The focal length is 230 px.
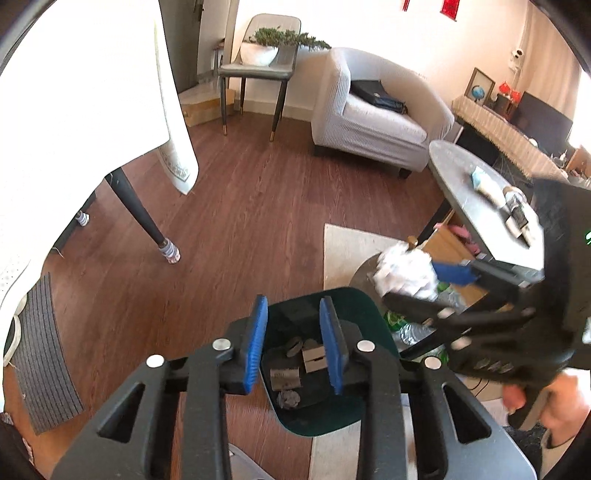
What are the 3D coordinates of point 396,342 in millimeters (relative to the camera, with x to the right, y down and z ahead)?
(257, 245, 493)

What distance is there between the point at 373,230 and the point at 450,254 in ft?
1.928

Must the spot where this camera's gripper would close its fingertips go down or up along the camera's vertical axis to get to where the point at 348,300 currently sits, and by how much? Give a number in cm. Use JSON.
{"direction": "down", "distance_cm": 6.8}

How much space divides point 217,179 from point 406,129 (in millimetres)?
958

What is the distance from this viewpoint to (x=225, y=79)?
0.988 metres

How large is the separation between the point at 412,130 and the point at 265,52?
0.903 metres

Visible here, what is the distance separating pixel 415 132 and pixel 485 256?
3.557ft

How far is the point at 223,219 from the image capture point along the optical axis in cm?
81.7

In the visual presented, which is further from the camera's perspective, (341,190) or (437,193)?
(437,193)

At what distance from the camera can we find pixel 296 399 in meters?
0.457

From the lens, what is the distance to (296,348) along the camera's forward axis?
0.544 metres

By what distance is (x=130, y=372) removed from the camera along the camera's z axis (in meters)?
0.427

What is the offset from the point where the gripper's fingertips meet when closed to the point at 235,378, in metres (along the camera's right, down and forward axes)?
(-0.019, 0.008, -0.068)

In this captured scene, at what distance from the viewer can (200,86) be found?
1.963 m

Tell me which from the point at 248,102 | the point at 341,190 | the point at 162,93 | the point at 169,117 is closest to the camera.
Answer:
the point at 162,93

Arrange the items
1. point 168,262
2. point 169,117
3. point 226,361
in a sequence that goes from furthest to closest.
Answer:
1. point 168,262
2. point 169,117
3. point 226,361

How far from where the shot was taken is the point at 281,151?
118.7 centimetres

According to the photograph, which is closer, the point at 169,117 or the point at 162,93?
the point at 162,93

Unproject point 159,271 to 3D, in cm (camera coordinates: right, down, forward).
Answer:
(-43.5, 8.6, 63.8)

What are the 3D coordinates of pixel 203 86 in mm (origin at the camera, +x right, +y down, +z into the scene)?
(-1022, -1787, 1956)

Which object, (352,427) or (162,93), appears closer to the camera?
(162,93)

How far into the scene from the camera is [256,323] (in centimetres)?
9.2

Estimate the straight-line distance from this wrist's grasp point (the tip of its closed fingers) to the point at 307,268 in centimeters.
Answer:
61.8

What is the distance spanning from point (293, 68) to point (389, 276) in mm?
1406

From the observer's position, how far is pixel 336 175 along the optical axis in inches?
44.13

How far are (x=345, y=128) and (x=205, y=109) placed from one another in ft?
3.256

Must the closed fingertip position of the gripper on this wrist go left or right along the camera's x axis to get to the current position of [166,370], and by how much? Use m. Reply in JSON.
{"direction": "left", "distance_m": 0.042}
